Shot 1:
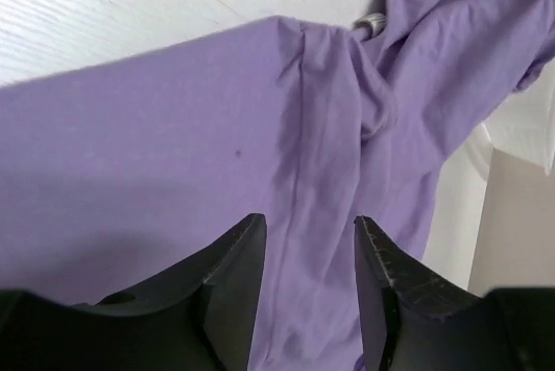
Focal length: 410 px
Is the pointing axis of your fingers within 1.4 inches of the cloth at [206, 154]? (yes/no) No.
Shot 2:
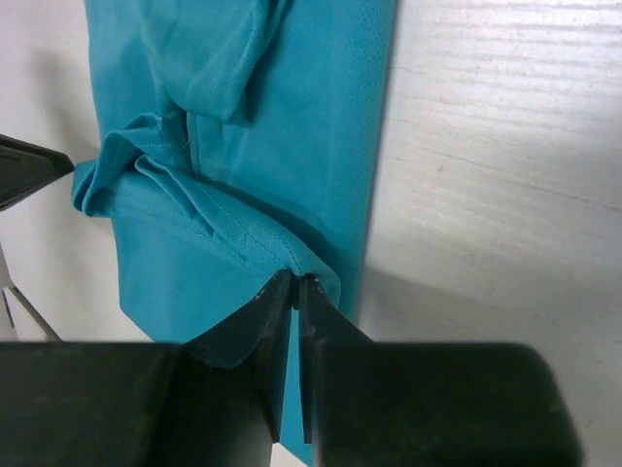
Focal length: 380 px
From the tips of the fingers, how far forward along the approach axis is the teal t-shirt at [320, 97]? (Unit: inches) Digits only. 2.3
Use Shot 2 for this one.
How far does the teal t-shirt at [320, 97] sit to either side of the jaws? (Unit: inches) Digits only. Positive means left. -0.4
